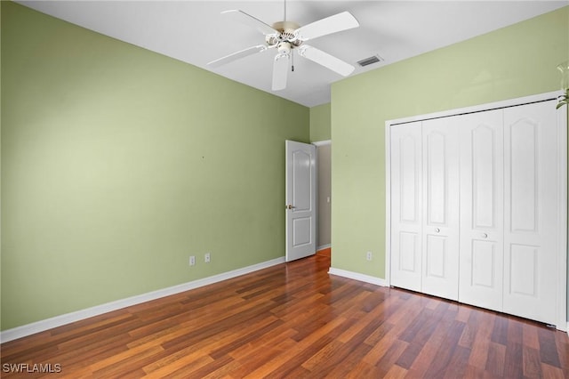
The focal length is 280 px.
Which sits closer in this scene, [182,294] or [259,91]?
[182,294]

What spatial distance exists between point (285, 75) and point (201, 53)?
133 cm

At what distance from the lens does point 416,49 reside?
3.27 metres

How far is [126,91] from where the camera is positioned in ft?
10.1

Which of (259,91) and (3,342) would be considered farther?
(259,91)

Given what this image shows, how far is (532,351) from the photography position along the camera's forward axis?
2193 millimetres

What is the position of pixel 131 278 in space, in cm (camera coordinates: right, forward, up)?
(-173, 312, -100)

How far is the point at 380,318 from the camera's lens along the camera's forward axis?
9.11ft

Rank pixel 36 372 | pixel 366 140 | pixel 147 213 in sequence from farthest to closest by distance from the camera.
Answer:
pixel 366 140, pixel 147 213, pixel 36 372

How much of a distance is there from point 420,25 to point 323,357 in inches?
126

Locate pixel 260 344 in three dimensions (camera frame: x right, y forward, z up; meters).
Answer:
(-0.21, 2.32, -1.30)

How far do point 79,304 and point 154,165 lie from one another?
5.30ft

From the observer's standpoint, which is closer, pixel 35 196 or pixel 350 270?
pixel 35 196

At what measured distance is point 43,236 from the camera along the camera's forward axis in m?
2.56

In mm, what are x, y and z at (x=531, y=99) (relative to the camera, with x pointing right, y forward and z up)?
(2408, 2695, 881)

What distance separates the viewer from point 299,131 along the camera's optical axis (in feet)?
17.3

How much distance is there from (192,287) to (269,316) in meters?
1.34

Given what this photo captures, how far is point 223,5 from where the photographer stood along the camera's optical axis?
8.15 ft

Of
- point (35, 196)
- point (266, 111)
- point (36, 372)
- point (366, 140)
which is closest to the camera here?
point (36, 372)

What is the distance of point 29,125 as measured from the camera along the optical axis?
2500 millimetres

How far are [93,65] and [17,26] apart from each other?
59cm

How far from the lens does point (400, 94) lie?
11.7 feet

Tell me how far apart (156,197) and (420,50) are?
362cm
